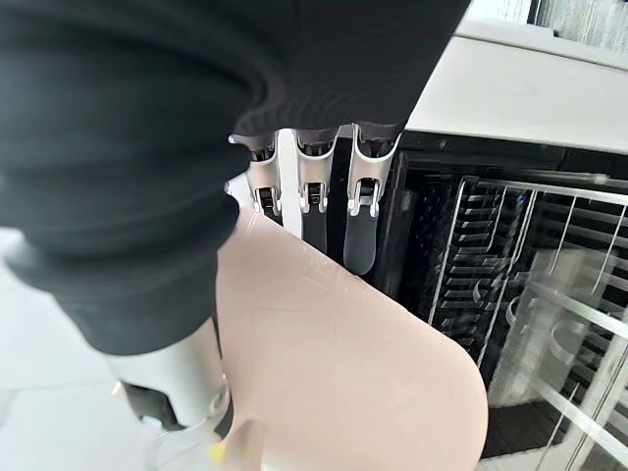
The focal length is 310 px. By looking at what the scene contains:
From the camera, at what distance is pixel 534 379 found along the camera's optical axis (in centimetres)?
53.4

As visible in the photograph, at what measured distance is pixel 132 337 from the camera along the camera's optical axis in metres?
0.06

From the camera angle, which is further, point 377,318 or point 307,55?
point 377,318

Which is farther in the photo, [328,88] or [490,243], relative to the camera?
[490,243]

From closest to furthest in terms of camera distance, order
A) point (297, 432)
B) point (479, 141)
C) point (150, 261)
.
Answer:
1. point (150, 261)
2. point (297, 432)
3. point (479, 141)

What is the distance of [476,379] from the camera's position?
12.7cm

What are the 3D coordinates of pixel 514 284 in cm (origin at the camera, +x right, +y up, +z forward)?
(32.5, -5.1, 46.7)

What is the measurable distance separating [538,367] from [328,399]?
598mm

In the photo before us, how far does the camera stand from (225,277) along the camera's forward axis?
0.334 ft

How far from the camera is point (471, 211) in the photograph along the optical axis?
0.42 meters

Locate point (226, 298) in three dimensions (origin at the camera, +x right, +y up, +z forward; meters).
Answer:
(-0.023, -0.016, 0.100)

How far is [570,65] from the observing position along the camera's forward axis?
1.125 feet

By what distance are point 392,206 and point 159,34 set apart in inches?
14.63

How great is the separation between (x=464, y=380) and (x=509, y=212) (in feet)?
1.25

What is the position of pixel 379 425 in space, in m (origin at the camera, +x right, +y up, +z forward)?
(0.029, -0.062, 0.110)

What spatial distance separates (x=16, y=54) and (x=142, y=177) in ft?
0.06

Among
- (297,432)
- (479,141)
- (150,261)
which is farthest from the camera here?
(479,141)

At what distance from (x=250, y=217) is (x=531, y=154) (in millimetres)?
423

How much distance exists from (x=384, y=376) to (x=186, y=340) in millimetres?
78

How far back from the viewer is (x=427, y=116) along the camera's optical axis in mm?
351

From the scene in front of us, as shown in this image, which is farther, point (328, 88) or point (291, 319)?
point (291, 319)

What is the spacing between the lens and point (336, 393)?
0.11m

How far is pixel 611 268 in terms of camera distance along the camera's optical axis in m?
0.45
